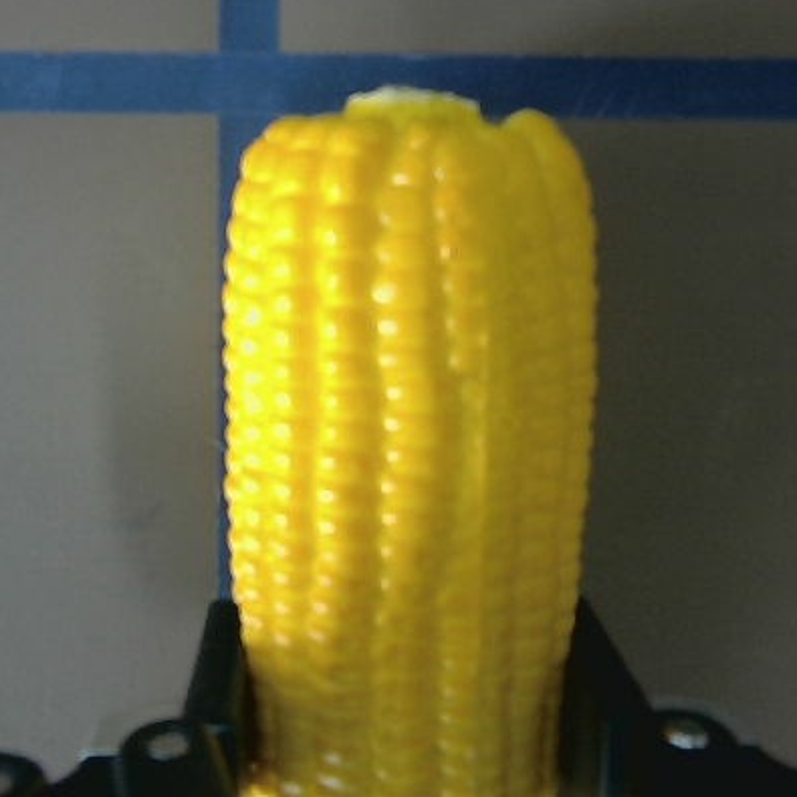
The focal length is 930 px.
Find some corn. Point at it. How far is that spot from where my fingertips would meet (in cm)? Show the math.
Where the fingertips would meet: at (394, 651), depth: about 16.0 cm
Corn: at (408, 293), depth: about 11.3 cm
Ahead = object depth - fingertip depth = 11.3 - 16.0 = -4.7 cm
Right of the fingertips: about -0.2 cm
Down from the fingertips: about -6.1 cm
Straight-line distance = sqrt(ahead^2 + right^2 + down^2) = sqrt((-4.7)^2 + (-0.2)^2 + (-6.1)^2) = 7.7 cm
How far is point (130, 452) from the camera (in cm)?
16.2
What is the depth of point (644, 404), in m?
0.16
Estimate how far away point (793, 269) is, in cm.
15.5
